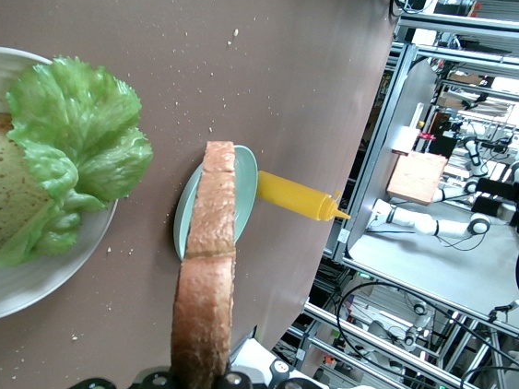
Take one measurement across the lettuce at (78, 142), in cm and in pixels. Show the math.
True size ~ 15.7 cm
Edge pixels: (67, 251), (86, 63)
Size in pixels = sqrt((86 - 67)**2 + (251 - 63)**2) = 189 px
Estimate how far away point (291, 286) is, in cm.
129.5
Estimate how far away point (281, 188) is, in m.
0.641
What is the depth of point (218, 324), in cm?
10.9
